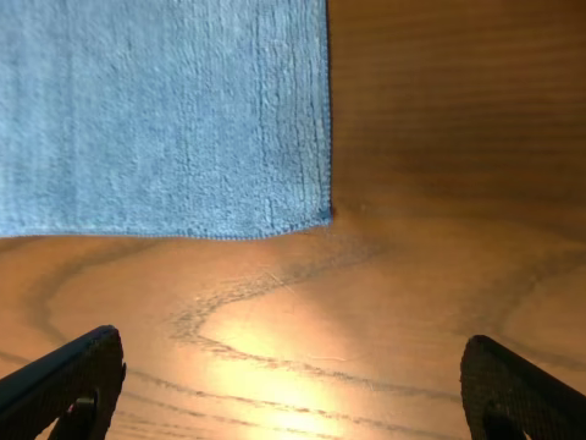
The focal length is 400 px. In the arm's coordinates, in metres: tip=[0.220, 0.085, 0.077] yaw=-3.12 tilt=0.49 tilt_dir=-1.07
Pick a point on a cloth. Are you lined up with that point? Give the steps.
Cloth: pixel (114, 116)
Going straight down, the gripper lands at: (338, 295)
Offset right in the picture ~ -0.118 m
Offset up in the picture ~ 0.088 m
Picture right, in the arm's axes = (cos(yaw), sin(yaw)) = (cos(-3.12), sin(-3.12)) = (-1.000, -0.022)
Picture up, in the arm's axes = (-sin(yaw), cos(yaw)) = (0.022, -1.000)
Move = offset right * picture right + offset up * picture up = -0.118 * (-1.000, -0.022) + 0.088 * (0.022, -1.000) = (0.120, -0.085) m
New position = tip + move = (0.220, 0.085) + (0.120, -0.085) = (0.340, 0.000) m
Length of the move = sqrt(0.120**2 + (-0.085)**2) = 0.147 m
Lined up (within 0.02 m)? 0.147 >= 0.02, so no
